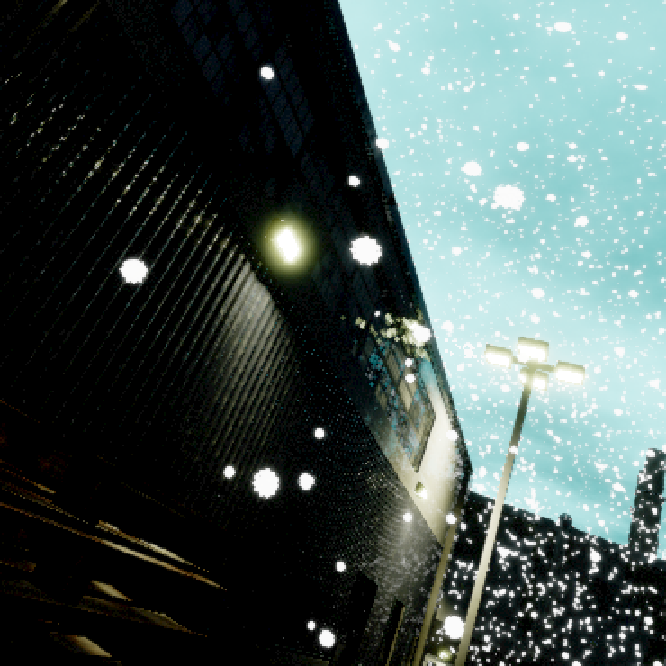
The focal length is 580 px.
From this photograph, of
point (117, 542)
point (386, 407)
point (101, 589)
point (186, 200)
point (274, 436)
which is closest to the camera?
point (117, 542)

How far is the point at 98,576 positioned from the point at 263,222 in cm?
393

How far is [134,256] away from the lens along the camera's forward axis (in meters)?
4.42

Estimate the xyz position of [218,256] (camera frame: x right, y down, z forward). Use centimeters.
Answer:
(-111, -76, 542)

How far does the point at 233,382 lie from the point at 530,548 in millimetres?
53508

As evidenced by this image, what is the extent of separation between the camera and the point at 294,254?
6.33m

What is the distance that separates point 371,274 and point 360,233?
99 cm

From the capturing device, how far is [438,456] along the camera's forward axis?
15958 mm

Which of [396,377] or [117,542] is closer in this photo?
[117,542]

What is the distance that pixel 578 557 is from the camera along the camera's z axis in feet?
172

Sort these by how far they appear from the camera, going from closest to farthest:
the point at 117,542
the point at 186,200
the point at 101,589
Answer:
the point at 117,542
the point at 101,589
the point at 186,200

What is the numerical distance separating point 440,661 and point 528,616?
7997 millimetres

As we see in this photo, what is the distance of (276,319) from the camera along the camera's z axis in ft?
21.9

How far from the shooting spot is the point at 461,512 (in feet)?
64.7

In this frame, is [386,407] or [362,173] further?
[386,407]

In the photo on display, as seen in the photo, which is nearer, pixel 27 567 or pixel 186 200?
pixel 27 567

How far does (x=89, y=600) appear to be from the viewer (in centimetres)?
208

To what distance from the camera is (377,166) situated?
8.03 metres

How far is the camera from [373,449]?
1094 cm

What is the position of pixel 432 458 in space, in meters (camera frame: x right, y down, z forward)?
(2.44, 3.01, 15.42)

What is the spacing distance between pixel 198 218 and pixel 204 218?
0.08m

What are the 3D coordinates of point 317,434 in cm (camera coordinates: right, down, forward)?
(-17, 90, 558)

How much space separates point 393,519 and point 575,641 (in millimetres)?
45053
